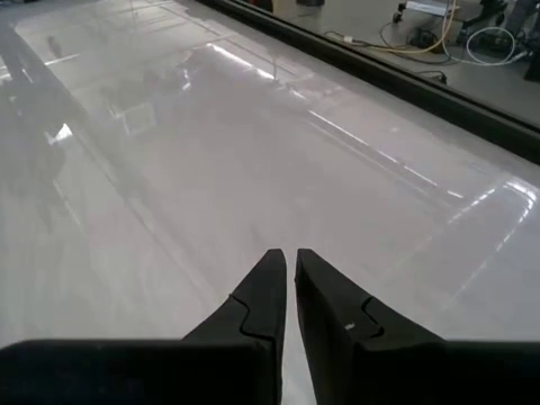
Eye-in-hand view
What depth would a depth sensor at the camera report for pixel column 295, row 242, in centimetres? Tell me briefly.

About 20.7 centimetres from the camera.

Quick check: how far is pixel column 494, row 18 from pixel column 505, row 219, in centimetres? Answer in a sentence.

That's roughly 330.0 centimetres.

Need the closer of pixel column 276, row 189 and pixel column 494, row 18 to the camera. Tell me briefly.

pixel column 276, row 189

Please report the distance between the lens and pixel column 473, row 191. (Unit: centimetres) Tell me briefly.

Maybe 24.0 centimetres.

